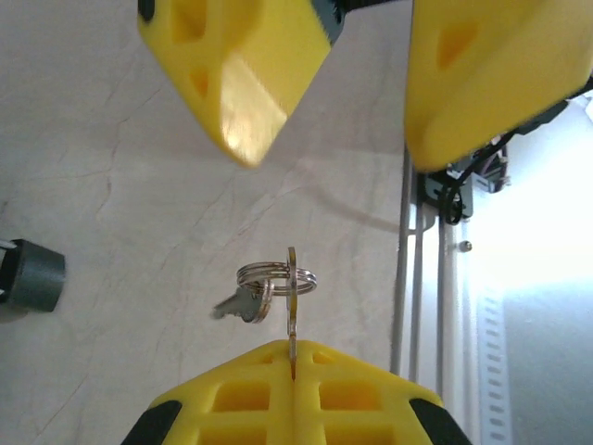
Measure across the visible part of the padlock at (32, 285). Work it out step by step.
True span ≈ 3.3 cm
Edges: (32, 243), (32, 309)
Span in pixels = 309 - 243 = 66 px
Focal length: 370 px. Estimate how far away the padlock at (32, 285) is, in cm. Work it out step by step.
Depth = focal length × true span / span in pixels = 370 × 3.3 / 66 = 18.5 cm
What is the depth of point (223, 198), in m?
0.265
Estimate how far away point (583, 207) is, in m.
0.533
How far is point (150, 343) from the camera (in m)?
0.213
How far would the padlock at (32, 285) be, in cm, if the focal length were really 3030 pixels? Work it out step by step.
Depth = focal length × true span / span in pixels = 3030 × 3.3 / 66 = 151.5 cm
